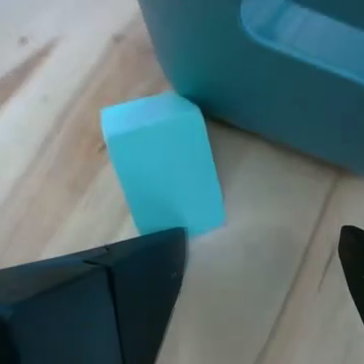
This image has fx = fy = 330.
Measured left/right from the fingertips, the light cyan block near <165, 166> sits 3.1 cm left.
